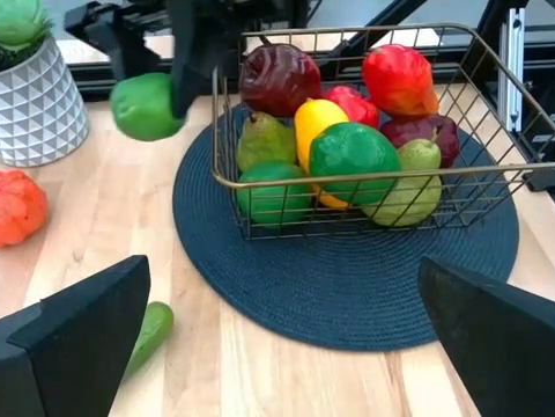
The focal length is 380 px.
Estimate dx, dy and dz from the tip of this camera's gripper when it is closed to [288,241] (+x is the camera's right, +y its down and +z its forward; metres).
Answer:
(0.009, 0.014, 0.279)

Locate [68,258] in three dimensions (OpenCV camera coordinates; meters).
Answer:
(-0.215, 0.052, 0.368)

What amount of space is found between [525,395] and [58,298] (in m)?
0.094

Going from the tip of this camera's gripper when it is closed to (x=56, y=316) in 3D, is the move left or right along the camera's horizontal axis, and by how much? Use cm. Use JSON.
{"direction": "left", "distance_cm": 4.3}

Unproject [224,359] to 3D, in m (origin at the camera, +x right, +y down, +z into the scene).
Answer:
(-0.045, 0.129, 0.316)

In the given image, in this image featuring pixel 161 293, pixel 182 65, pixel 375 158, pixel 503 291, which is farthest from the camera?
pixel 161 293

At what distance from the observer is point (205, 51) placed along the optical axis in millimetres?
269

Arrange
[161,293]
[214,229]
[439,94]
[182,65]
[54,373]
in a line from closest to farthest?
[54,373] → [182,65] → [161,293] → [214,229] → [439,94]

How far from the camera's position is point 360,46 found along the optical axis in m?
0.521

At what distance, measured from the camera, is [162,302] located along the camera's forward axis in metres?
0.316

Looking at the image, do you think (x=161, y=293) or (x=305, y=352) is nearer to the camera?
(x=305, y=352)

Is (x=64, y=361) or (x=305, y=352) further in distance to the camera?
(x=305, y=352)

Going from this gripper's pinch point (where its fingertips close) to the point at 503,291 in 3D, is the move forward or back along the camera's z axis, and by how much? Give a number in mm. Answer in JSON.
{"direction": "back", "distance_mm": 26}

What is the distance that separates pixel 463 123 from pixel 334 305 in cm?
32.9

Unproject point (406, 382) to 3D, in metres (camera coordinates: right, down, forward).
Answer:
(0.105, 0.142, 0.311)

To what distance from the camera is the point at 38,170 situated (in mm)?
441

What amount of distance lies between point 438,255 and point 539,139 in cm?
38.7

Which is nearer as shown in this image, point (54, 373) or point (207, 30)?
point (54, 373)

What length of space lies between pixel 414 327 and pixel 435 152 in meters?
0.156

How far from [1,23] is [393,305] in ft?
1.545

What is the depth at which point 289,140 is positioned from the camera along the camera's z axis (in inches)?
15.34

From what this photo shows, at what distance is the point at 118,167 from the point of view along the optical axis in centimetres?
45.0

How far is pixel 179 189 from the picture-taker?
1.397ft

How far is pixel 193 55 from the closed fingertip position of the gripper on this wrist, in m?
0.205

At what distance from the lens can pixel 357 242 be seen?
39.2cm

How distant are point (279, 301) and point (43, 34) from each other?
375 millimetres

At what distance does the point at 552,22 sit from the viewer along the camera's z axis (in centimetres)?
237.1
